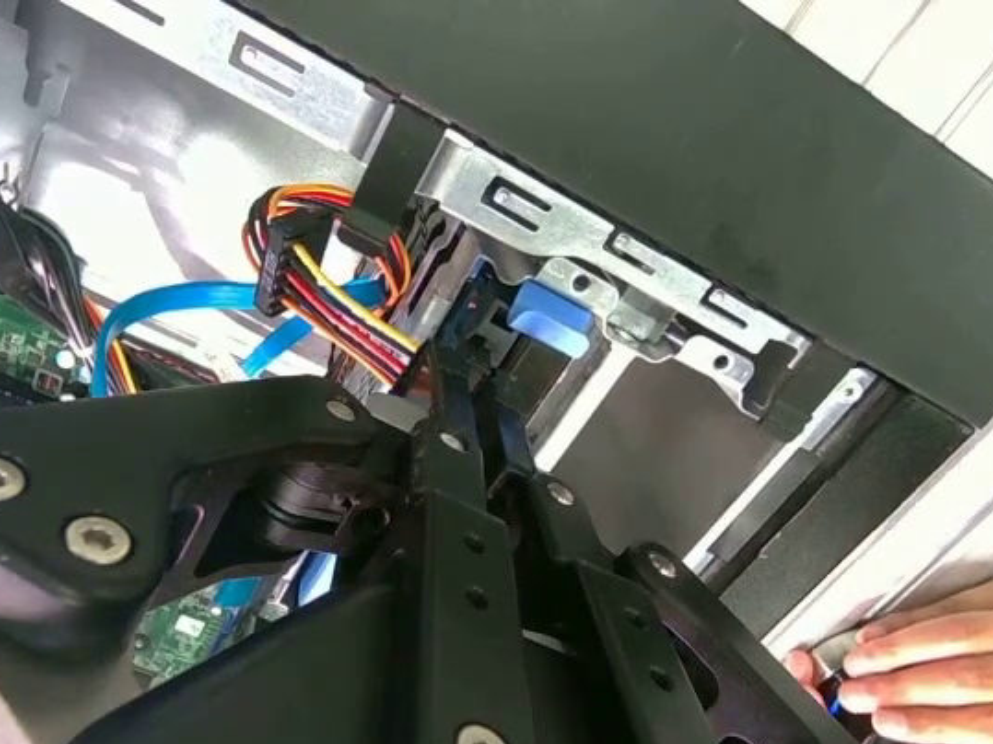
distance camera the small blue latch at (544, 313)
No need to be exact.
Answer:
14 centimeters
